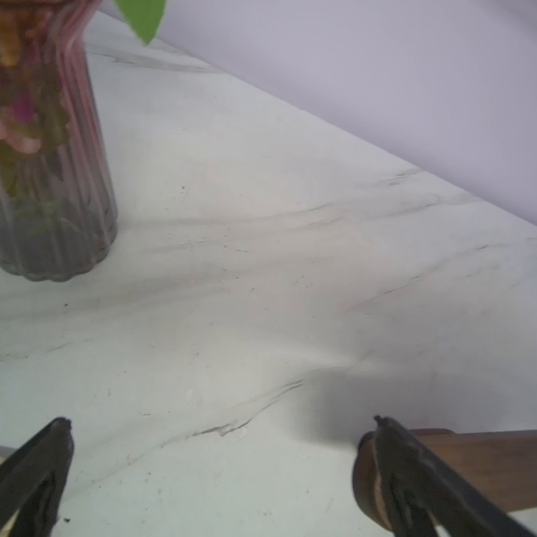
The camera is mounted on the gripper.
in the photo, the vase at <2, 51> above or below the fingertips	above
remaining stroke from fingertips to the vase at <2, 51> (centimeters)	6.8
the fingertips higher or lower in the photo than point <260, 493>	higher
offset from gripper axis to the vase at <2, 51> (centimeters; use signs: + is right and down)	(-8.1, -10.3)
